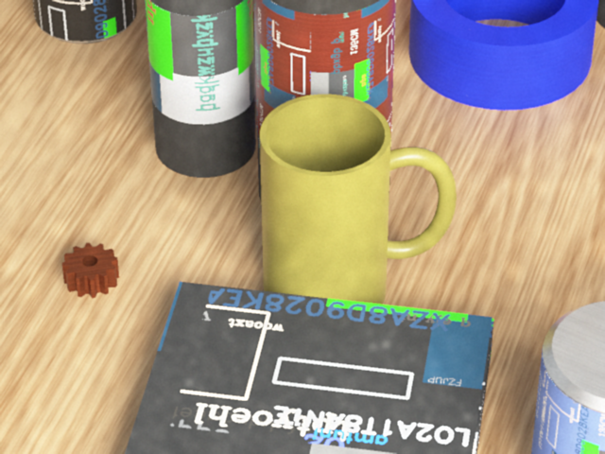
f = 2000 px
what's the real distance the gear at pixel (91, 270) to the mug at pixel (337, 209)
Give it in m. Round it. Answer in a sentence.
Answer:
The Euclidean distance from the gear at pixel (91, 270) to the mug at pixel (337, 209) measures 0.16 metres.
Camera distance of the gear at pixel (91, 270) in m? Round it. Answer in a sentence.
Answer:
The camera is separated from the gear at pixel (91, 270) by 1.09 metres.
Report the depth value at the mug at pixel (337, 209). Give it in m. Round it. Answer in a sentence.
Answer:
The depth at the mug at pixel (337, 209) is 1.02 metres.
